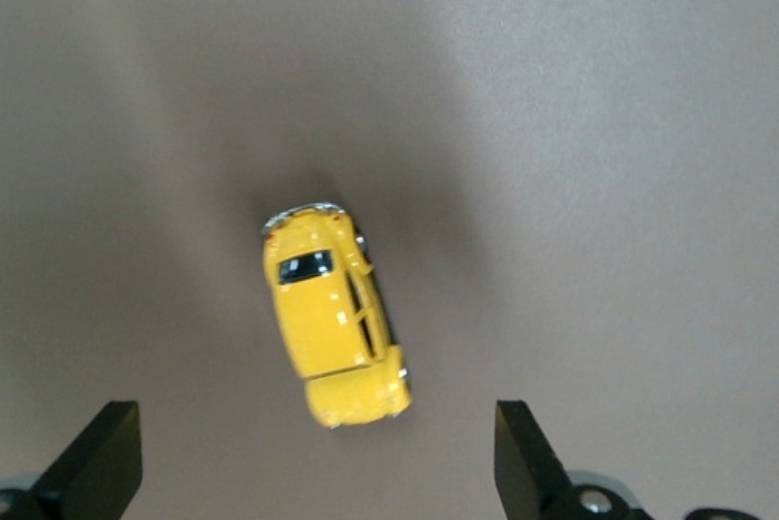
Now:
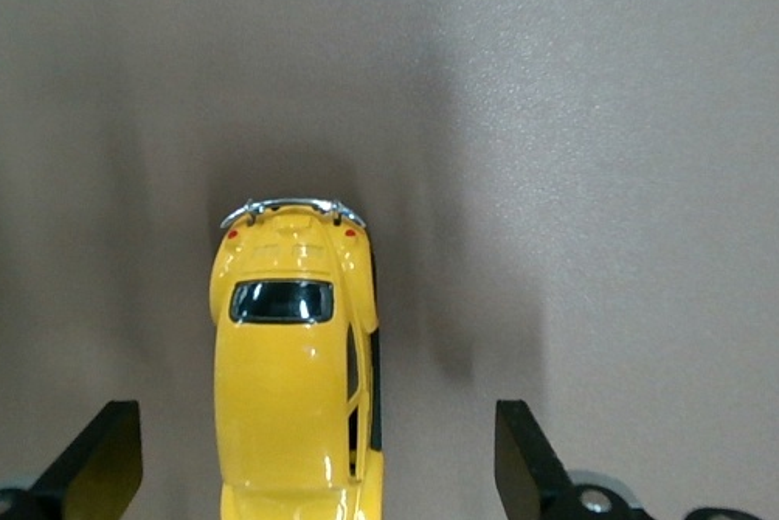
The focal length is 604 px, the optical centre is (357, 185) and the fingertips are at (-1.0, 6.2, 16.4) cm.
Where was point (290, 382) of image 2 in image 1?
[323, 312]
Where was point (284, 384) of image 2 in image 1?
[320, 313]
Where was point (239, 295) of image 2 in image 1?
[282, 269]
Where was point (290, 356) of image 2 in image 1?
[319, 296]
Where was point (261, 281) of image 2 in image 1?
[293, 258]
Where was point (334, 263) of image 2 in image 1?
[331, 238]
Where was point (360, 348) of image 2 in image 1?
[359, 283]
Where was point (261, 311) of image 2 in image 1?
[297, 274]
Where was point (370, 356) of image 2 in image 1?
[370, 286]
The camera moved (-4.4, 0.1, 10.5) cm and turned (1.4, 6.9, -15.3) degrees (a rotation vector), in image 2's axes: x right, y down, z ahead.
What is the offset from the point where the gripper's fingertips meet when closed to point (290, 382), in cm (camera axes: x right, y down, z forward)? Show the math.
Match in image 1: (323, 312)
Lens distortion: small
With the camera's turn undone = (323, 312) rotated by (-1.4, -6.9, 15.3) degrees = (214, 306)
Shift in x = 214 - 290 = -76 px
Pixels from centre = 214 - 357 = -143 px
Depth = (focal length × move right - pixels from centre × move ahead) / shift = (604 × (-4.4) - (-143) × 10.5) / (-76) = (-2657.6 - (-1501.5)) / (-76) = -1156.1 / (-76) = 15.2 cm
Right of the camera = (x - centre x) × depth / focal length = (290 - 357) × 15.2 / 604 = -1.7 cm
Down from the camera = (y - centre y) × depth / focal length = (382 - 185) × 15.2 / 604 = 5.0 cm
From the fingertips = (right, down, depth) - fingertips = (-1.7, 5.0, 15.2) - (-1.0, 6.2, 16.4) = (-0.7, -1.2, -1.2) cm
Between the fingers? maybe
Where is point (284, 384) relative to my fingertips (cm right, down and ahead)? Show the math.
Match in image 1: (320, 313)
Lens distortion: small
With the camera's turn undone = (320, 313) rotated by (-1.4, -6.9, 15.3) degrees = (211, 306)
Shift in y = 306 - 384 = -78 px
Pixels from centre = 306 - 185 = 121 px
Depth = (focal length × move down - pixels from centre × move ahead) / shift = (604 × 0.1 - 121 × 10.5) / (-78) = (60.4 - 1270.5) / (-78) = -1210.1 / (-78) = 15.5 cm
Right of the camera = (x - centre x) × depth / focal length = (284 - 357) × 15.5 / 604 = -1.9 cm
Down from the camera = (y - centre y) × depth / focal length = (384 - 185) × 15.5 / 604 = 5.1 cm
From the fingertips = (right, down, depth) - fingertips = (-1.9, 5.1, 15.5) - (-1.0, 6.2, 16.4) = (-0.9, -1.1, -0.9) cm
Between the fingers? maybe
